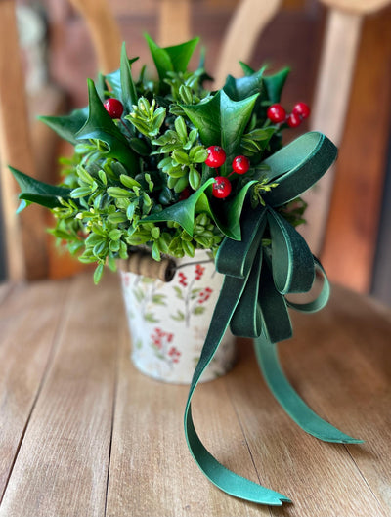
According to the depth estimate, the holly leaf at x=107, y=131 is fifty-two centimetres from the camera.
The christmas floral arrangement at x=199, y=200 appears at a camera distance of fifty-one centimetres.
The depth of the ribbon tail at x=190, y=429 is fifty-one centimetres.
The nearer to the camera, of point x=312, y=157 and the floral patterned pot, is point x=312, y=157.
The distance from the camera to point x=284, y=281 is fifty-one centimetres.
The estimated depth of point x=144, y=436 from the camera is fifty-four centimetres.
